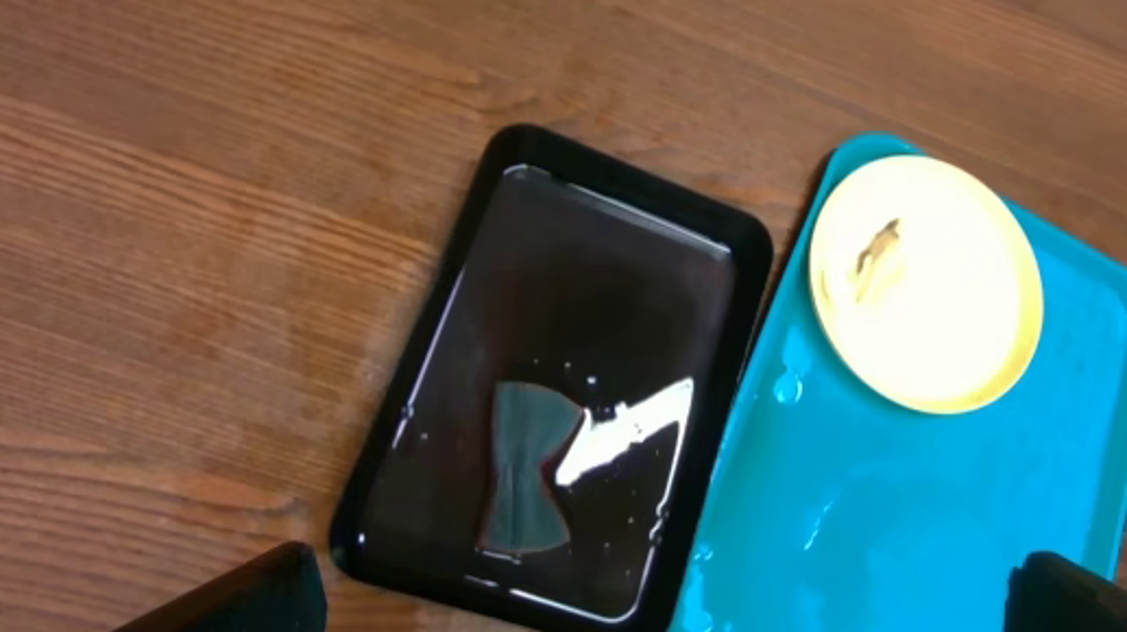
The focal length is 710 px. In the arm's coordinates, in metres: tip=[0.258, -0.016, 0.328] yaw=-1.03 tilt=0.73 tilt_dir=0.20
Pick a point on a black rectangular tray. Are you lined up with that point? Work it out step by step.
Black rectangular tray: at (600, 242)
Going straight down, the gripper lands at: (499, 511)
Offset right in the image ≈ 0.053 m
Offset up in the image ≈ 0.170 m
Image right, in the arm's axes = (cos(yaw), sin(yaw)) = (cos(-1.03), sin(-1.03)) = (0.515, -0.857)
Image up, in the arm's axes = (-sin(yaw), cos(yaw)) = (0.857, 0.515)
Move = offset right * image right + offset up * image up = 0.053 * (0.515, -0.857) + 0.170 * (0.857, 0.515) = (0.173, 0.042) m
Target = tip + move = (0.258, -0.016) + (0.173, 0.042) = (0.431, 0.026) m
Length of the move = sqrt(0.173^2 + 0.042^2) = 0.178 m
Lined up (within 0.02 m)? 0.178 >= 0.02, so no
